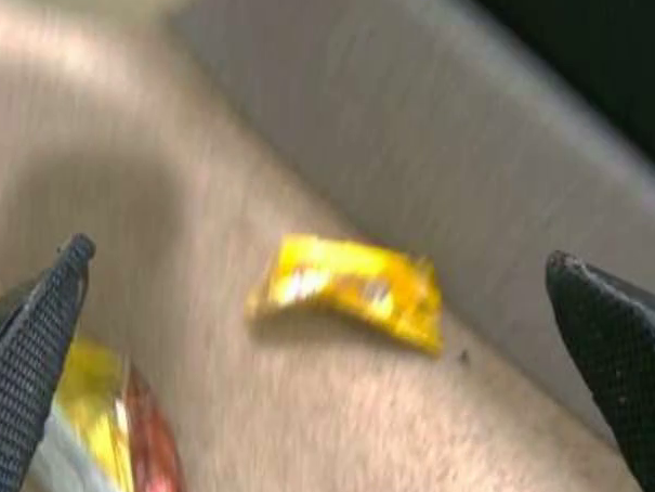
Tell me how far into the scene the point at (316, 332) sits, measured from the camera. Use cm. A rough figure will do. Approx. 44 centimetres
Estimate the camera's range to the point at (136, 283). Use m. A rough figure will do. Approx. 0.38 metres
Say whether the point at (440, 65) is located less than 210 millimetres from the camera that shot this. No
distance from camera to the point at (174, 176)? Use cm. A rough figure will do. Approx. 45 centimetres
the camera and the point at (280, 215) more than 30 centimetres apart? Yes
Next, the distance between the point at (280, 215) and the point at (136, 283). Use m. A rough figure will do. Approx. 0.15 metres
